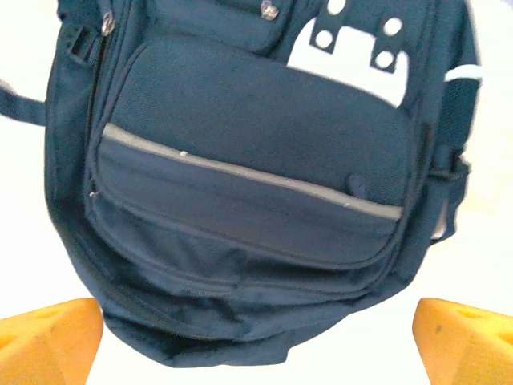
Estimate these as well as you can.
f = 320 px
[request] Along the viewing direction, how far away is the dark strap near (26,110) in centimetres? Format: JSON
[reply] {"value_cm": 28.2}
[request] Tool tip moves 6cm along its heading. Still short of the backpack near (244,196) afterwards? Format: JSON
[reply] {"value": true}
[request] Left or right of the gripper: the dark strap near (26,110)? Format: JSON
[reply] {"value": "left"}
[request] Find the left/right offset of the backpack relative to the tips of the gripper. (in centimetres) Format: JSON Count right as positive.
[reply] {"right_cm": -0.9}
[request] Tell me the up/down offset of the dark strap near (26,110) relative to the end effector's line of sight in the wrist image. (in centimetres) Format: JSON Use signs: + is up.
[reply] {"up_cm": 2.0}
